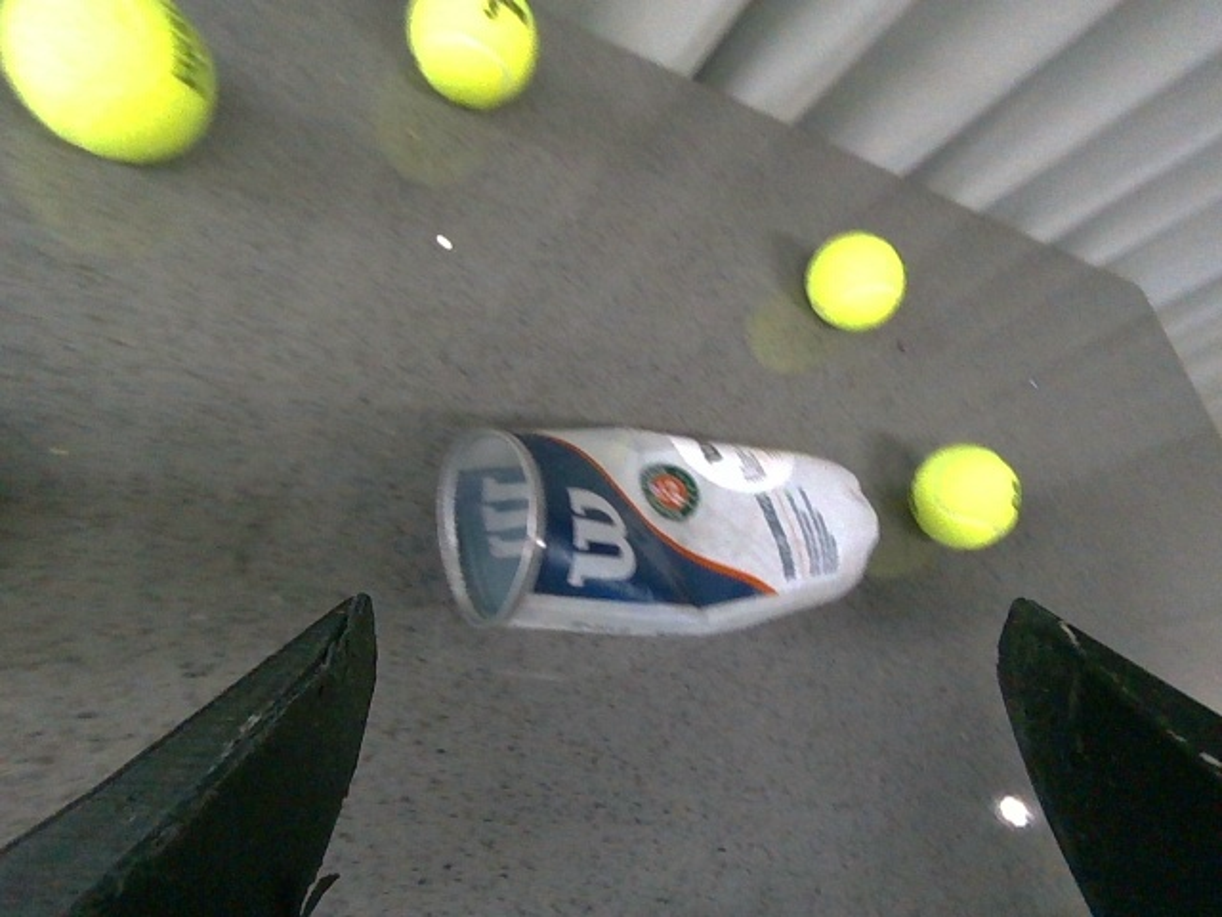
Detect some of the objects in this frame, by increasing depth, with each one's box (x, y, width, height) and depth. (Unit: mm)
yellow tennis ball: [0, 0, 216, 164]; 269 mm
yellow tennis ball: [407, 0, 131, 109]; 394 mm
yellow tennis ball: [911, 443, 111, 107]; 468 mm
yellow tennis ball: [806, 231, 99, 100]; 510 mm

